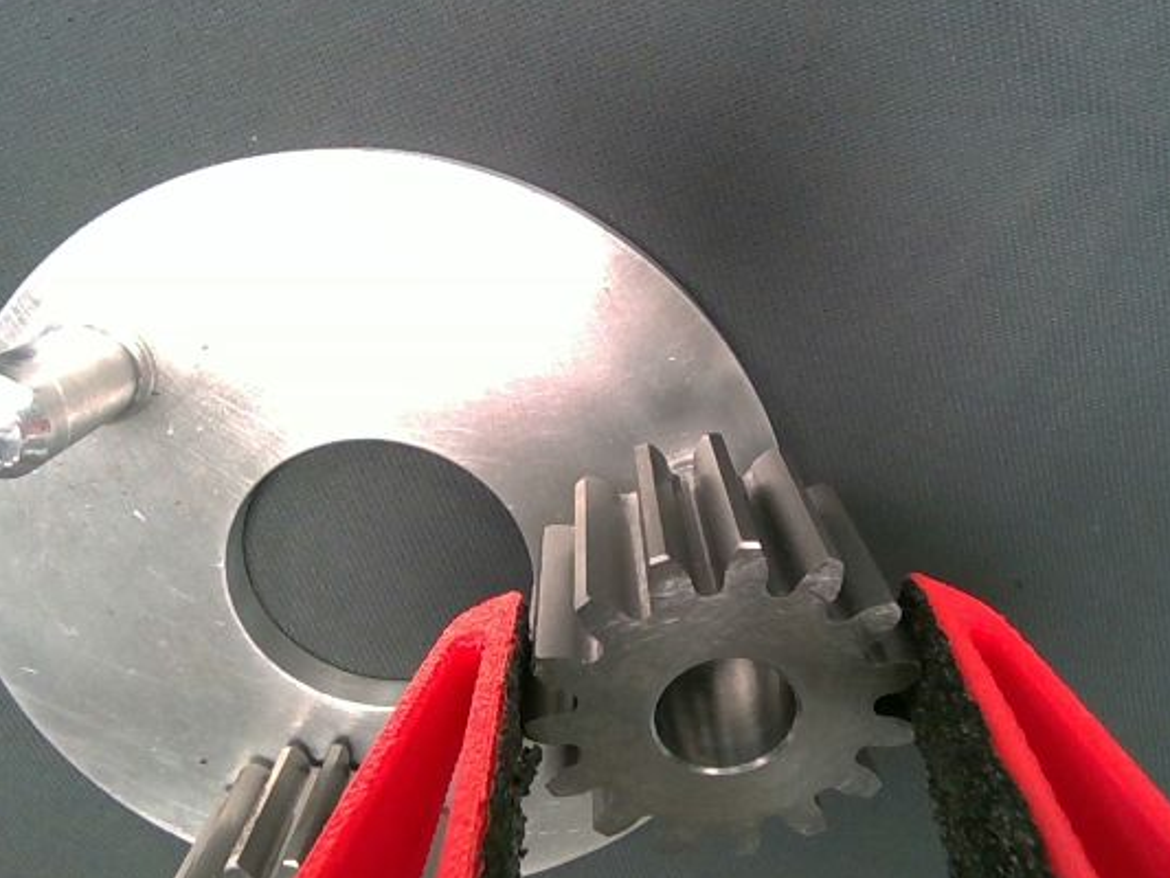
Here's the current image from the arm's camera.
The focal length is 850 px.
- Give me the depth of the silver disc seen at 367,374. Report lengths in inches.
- Maybe 5.0 inches.
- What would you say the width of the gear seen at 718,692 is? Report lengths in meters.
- Around 0.038 meters across.
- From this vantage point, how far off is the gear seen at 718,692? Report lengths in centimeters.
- Depth: 9.4 centimeters.
